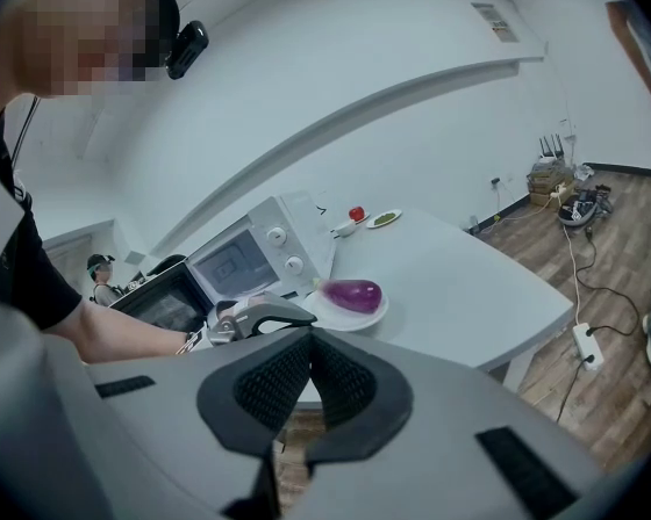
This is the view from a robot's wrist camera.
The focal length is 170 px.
Q: From the camera's viewpoint, is the white microwave located at (252, 255) closer in than the purple eggplant located at (353, 294)? Yes or no?
A: no
Q: At what distance from the camera does pixel (384, 259) appear?
A: 42.8 cm
Q: What is the true 3D distance from the purple eggplant located at (353, 294) to the white microwave located at (252, 255)?
A: 34.8 cm
Q: Can you tell me whether pixel (250, 305) or pixel (156, 188) is closer to the camera?
A: pixel (250, 305)
